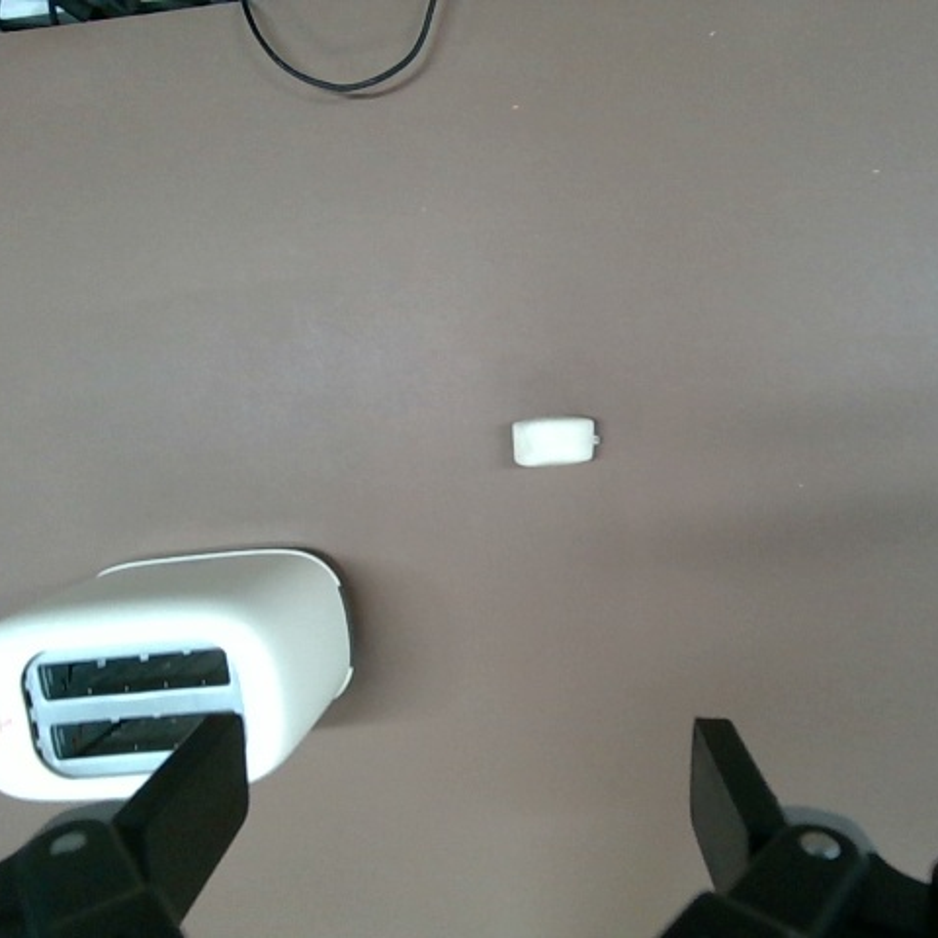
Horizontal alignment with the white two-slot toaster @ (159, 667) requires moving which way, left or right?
left
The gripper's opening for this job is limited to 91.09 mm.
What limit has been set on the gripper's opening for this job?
The gripper's opening is limited to 91.09 mm.
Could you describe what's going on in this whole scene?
A white toaster sits at the lower left of a plain brownish-grey surface, with a small white rounded block-like object lying near the middle. Two dark gripper fingers reach in from the bottom corners, and a dark cable loops down from the top edge.
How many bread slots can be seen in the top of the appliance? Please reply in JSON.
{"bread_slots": 2}
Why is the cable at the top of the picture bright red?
It isn't red; the cable is black.
